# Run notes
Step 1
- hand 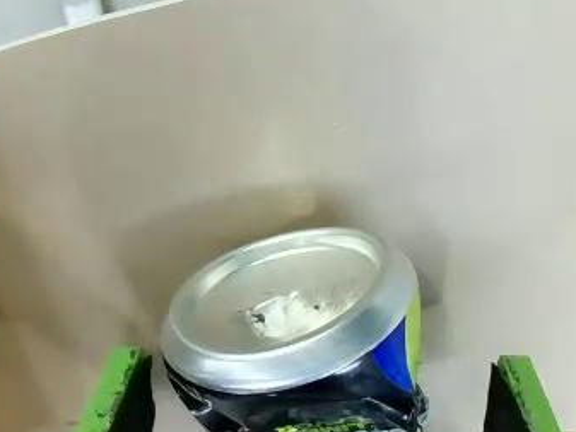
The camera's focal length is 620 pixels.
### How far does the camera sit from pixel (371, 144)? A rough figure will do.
133 mm.

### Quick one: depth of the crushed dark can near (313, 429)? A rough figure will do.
117 mm.

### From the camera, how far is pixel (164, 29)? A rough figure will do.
117 mm.

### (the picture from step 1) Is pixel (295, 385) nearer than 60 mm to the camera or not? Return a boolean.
False

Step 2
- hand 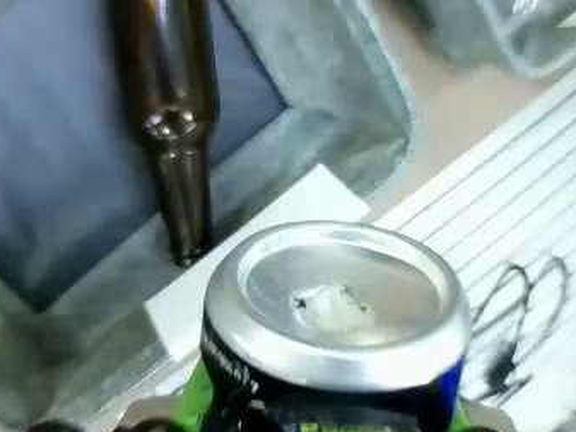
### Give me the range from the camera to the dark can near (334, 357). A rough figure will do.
110 mm.

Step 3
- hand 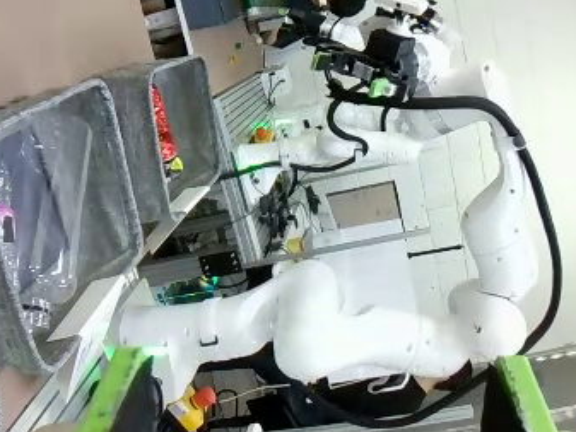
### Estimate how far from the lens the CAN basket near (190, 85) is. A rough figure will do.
1066 mm.

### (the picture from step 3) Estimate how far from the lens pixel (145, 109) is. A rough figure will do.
805 mm.

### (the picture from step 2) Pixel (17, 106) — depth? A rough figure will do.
331 mm.

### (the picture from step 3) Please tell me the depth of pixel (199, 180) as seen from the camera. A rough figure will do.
1064 mm.

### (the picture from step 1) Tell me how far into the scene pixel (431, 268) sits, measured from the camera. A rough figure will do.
150 mm.

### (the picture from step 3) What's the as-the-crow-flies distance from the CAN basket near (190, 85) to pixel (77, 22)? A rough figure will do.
272 mm.

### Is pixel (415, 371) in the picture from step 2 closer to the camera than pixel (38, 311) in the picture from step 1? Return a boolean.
True

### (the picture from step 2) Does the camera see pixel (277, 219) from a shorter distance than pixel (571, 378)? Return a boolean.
True

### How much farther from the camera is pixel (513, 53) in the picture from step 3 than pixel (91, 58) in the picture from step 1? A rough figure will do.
3356 mm.

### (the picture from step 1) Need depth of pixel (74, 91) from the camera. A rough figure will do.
118 mm.

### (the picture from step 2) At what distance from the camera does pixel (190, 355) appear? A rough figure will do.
321 mm.

